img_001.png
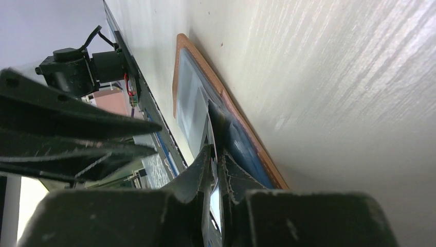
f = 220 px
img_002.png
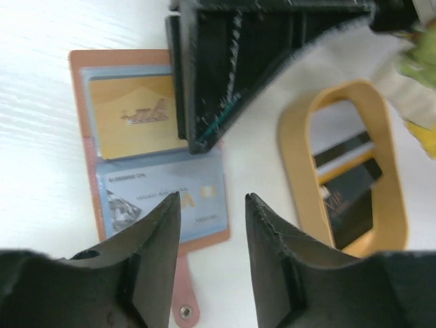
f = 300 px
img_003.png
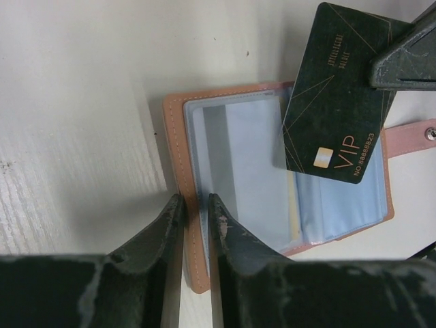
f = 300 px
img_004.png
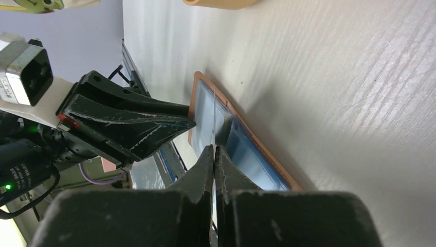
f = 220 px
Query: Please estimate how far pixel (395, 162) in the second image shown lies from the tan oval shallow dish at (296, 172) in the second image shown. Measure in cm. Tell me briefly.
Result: About 10.5 centimetres apart.
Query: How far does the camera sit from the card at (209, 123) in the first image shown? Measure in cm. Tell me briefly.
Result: 14.8 centimetres or so.
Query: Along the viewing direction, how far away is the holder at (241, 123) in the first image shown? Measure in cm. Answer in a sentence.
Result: The depth is 12.4 centimetres.
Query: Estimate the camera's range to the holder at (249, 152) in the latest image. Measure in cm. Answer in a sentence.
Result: I'd say 16.7 centimetres.
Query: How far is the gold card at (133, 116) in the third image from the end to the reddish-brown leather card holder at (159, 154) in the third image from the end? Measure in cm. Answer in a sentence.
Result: I'd say 3.3 centimetres.
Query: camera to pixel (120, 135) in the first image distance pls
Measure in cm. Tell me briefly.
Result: Close to 20.2 centimetres.
